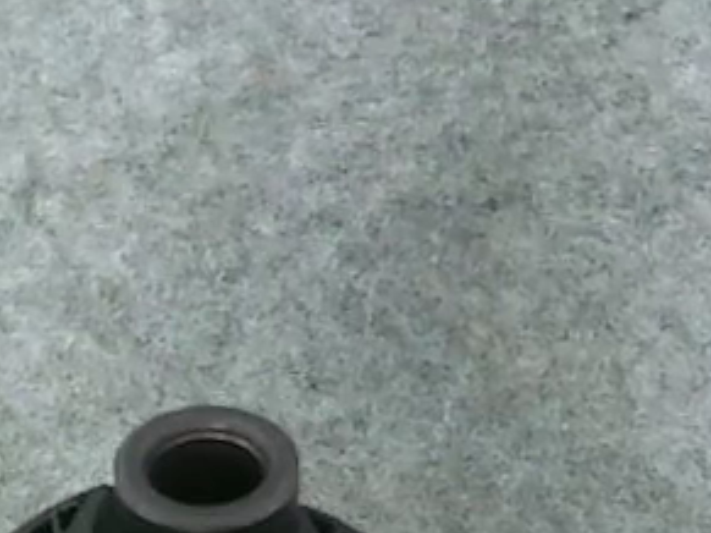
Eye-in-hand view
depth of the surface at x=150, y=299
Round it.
About 25 cm.
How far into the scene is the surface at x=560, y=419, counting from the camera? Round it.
About 24 cm.
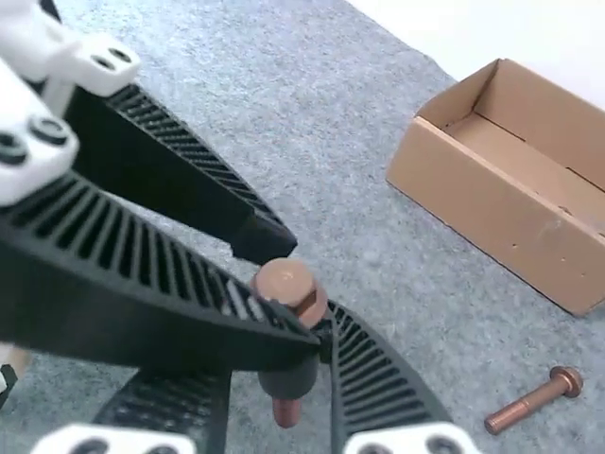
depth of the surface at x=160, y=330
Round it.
About 8 cm.
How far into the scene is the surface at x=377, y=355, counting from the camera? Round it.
About 10 cm.
